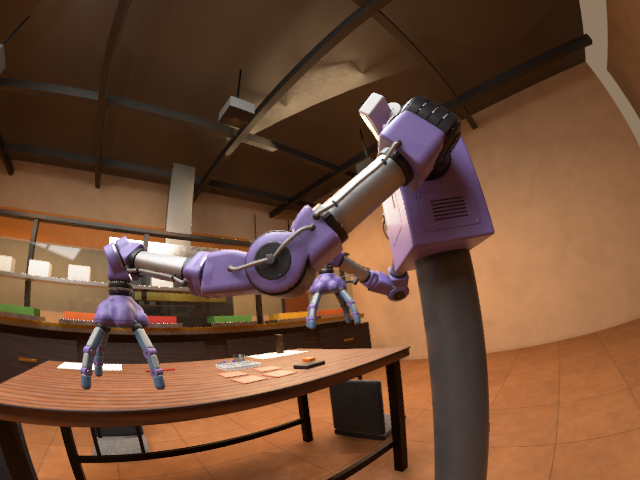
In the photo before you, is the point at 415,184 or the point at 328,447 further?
the point at 328,447

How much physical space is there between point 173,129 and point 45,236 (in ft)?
10.284

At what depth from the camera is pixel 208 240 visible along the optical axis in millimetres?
3417

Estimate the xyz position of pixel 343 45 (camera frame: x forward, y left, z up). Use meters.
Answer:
(2.688, -0.281, 2.329)

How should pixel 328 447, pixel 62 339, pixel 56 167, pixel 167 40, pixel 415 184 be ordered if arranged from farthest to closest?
pixel 56 167
pixel 167 40
pixel 62 339
pixel 328 447
pixel 415 184

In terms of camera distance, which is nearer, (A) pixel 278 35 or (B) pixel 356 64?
(A) pixel 278 35

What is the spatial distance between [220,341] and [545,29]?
616.8cm

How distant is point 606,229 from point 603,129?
152.0 cm

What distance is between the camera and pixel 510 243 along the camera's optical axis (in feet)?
11.279

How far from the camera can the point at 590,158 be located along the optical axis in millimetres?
2446

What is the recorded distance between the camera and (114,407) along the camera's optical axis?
0.477 m

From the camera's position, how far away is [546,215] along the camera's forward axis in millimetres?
3020

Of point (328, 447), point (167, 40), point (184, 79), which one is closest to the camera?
point (328, 447)

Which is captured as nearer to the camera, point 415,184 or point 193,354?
point 415,184

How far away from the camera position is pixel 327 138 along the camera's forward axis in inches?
178.23

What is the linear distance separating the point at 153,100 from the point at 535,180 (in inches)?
223.56

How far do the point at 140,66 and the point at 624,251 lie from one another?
22.118ft

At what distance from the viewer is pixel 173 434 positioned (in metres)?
1.742

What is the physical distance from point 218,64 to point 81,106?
2227mm

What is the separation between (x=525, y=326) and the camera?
3.081 metres

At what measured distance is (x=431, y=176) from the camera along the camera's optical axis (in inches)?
21.01

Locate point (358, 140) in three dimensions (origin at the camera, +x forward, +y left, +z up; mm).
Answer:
(4664, -693, 1792)

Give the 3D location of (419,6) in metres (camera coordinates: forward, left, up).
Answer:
(2.108, -1.107, 2.599)
